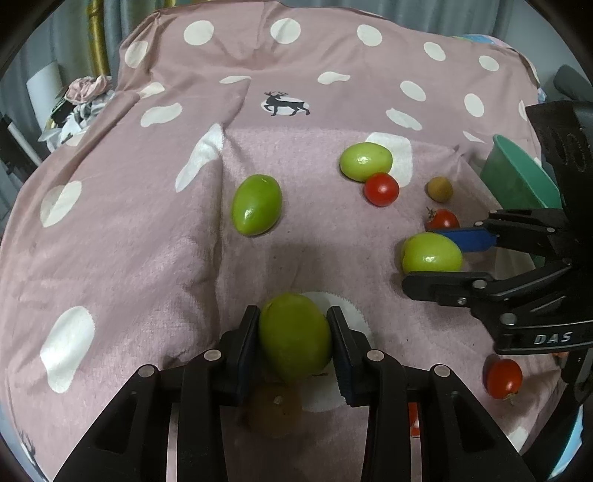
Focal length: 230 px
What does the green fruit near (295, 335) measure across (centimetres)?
3.2 cm
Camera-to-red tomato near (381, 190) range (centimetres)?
17.1 cm
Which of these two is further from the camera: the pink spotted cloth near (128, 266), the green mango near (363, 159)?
The green mango
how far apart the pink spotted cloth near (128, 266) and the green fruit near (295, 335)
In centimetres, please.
12.7 cm
